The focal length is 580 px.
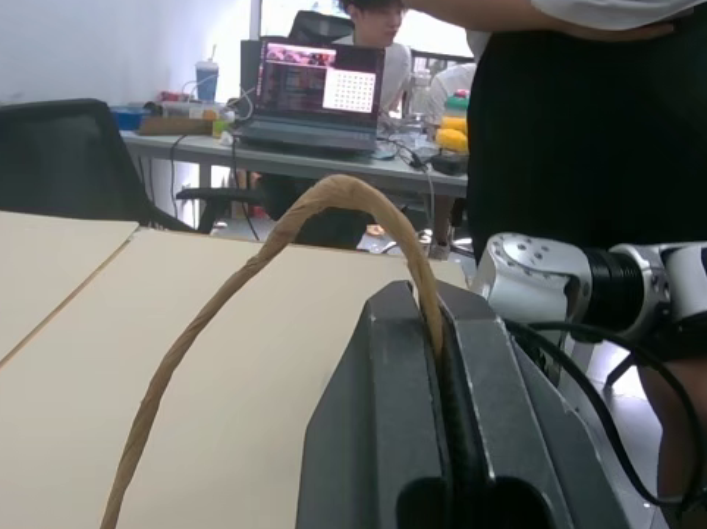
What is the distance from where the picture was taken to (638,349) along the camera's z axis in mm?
383

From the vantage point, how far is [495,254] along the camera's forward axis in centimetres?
37.5

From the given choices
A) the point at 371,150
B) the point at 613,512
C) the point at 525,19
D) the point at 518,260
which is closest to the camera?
the point at 613,512

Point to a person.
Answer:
[587,94]

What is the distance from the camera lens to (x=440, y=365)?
75 millimetres

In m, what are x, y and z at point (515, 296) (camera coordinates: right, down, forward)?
(0.102, 0.020, 0.360)

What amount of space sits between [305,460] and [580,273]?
13.23 inches

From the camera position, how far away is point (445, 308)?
79 millimetres

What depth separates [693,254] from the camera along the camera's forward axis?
1.229 ft

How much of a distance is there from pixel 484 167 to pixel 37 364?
2.132ft

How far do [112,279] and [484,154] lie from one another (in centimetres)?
54.8

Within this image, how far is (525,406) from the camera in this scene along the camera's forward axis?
0.064 metres

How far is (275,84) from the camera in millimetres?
1243

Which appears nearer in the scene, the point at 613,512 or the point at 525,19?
the point at 613,512

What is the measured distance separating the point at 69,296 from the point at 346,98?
2.663 ft

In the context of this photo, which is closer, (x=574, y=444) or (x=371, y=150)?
(x=574, y=444)

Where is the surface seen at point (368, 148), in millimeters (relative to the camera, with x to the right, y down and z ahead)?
(34, -241, 1190)

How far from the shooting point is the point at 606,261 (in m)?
0.383
